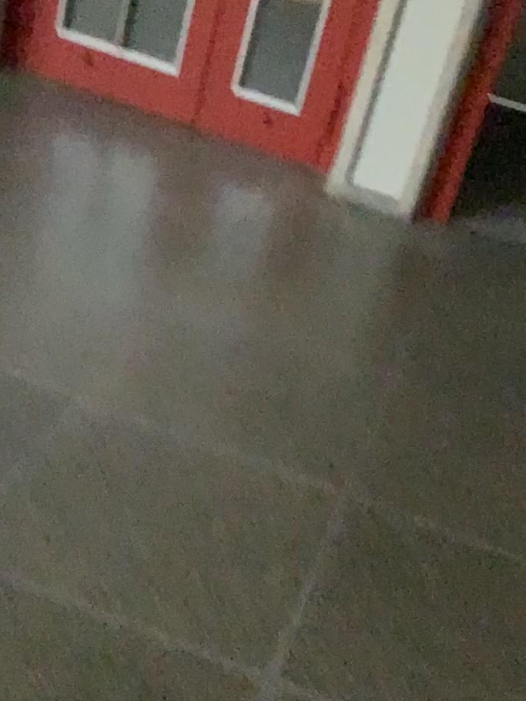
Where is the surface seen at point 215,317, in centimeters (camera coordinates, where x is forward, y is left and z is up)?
(347, 14, 10)

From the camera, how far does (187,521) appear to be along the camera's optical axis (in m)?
2.55

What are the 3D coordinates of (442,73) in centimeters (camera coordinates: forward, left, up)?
(436, -65, 101)

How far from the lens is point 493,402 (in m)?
3.42

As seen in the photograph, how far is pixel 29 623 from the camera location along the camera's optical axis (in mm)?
2165

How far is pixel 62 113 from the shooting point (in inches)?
187

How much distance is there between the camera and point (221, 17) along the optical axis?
4729 mm

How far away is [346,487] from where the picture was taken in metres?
2.82

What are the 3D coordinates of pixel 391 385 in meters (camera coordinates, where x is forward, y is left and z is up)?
(3.35, -0.36, -0.10)

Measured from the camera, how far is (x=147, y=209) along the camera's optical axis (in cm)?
406

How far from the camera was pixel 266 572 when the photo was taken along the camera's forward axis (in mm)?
2465

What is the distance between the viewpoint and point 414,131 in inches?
175
